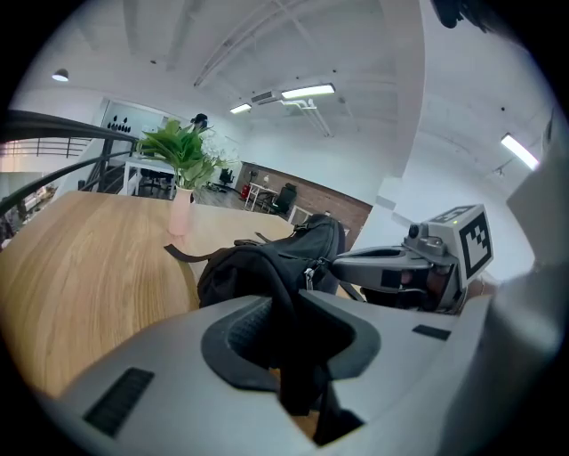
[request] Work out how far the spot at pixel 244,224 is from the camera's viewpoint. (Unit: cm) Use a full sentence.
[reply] The estimated depth of the spot at pixel 244,224 from the camera is 59 centimeters.
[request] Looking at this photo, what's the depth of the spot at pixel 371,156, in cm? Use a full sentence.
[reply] The estimated depth of the spot at pixel 371,156 from the camera is 248 centimeters.
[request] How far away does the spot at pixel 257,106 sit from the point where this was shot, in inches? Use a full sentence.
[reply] In camera coordinates, the spot at pixel 257,106 has a depth of 128 inches.
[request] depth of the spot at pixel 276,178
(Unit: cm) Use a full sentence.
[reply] The distance between the lens and the spot at pixel 276,178 is 407 centimeters.
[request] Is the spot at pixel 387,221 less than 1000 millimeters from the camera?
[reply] no
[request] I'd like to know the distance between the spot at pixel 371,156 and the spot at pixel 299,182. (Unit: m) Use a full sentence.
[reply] In the real scene, the spot at pixel 371,156 and the spot at pixel 299,182 are separated by 1.93 meters, point to point.
